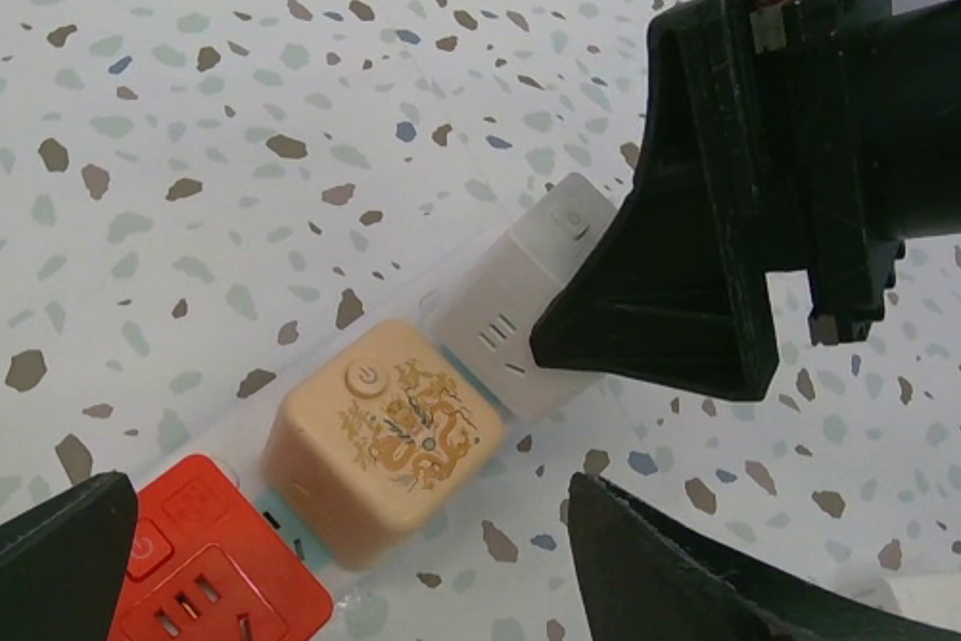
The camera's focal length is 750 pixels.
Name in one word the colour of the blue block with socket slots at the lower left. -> Red
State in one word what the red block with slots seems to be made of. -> Plastic
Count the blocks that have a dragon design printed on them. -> There is one block with a dragon design.
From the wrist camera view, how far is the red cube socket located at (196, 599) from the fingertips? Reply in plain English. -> The distance separating the red cube socket located at (196, 599) from the fingertips is 6.7cm.
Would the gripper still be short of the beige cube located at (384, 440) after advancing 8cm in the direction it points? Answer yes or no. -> no
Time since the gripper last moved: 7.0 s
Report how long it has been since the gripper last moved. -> 7.0 seconds
